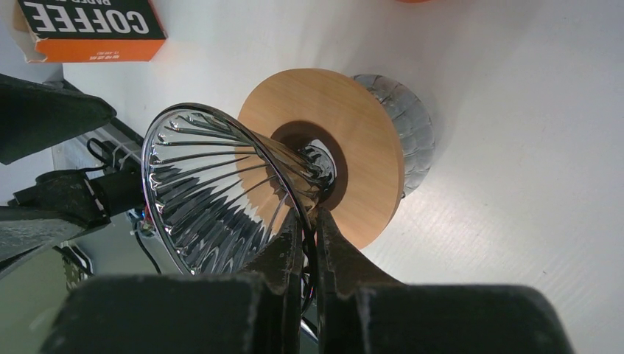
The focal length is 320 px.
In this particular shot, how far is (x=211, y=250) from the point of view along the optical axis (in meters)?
0.18

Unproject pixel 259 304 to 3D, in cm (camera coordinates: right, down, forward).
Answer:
(-0.5, 1.3, 3.3)

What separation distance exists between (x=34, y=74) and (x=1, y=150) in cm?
57.3

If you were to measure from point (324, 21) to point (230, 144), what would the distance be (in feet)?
0.55

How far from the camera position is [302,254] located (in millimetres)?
90

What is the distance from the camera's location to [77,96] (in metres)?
0.16

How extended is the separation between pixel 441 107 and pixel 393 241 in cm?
13.1

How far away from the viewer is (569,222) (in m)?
0.22

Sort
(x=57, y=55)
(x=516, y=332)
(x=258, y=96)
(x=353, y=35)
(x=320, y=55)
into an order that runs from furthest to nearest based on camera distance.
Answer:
(x=57, y=55), (x=320, y=55), (x=353, y=35), (x=258, y=96), (x=516, y=332)

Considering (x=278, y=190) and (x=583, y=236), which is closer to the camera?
(x=278, y=190)

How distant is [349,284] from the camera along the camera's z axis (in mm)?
68

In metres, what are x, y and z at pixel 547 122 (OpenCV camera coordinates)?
(0.159, -0.037, 0.211)

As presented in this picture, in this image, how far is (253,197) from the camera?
0.625ft

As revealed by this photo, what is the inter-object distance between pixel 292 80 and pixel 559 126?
179 mm

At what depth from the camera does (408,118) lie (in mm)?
233

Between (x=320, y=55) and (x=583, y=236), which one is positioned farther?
(x=320, y=55)

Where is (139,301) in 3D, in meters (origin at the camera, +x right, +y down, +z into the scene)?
(-0.017, 0.012, 0.032)

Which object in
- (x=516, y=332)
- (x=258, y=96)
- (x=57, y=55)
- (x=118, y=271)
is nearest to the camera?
(x=516, y=332)

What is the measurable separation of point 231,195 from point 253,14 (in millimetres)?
210

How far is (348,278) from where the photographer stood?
0.07 m

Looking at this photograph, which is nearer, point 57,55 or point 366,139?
point 366,139

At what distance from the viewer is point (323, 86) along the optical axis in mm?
173

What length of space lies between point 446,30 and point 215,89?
25.3 cm
